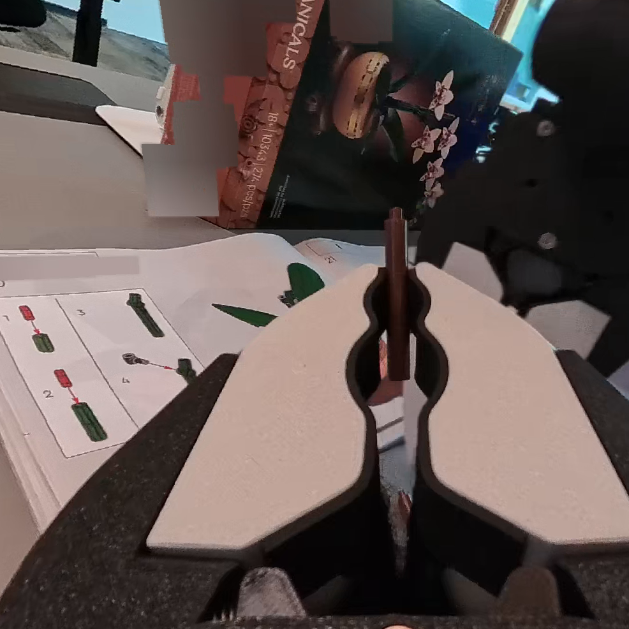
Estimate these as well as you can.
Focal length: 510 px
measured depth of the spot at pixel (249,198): 36.7 centimetres
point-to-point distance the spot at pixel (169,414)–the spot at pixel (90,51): 213.2 centimetres
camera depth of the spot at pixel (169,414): 8.9 centimetres
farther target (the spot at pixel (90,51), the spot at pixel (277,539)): the spot at pixel (90,51)
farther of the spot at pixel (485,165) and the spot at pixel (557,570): the spot at pixel (485,165)
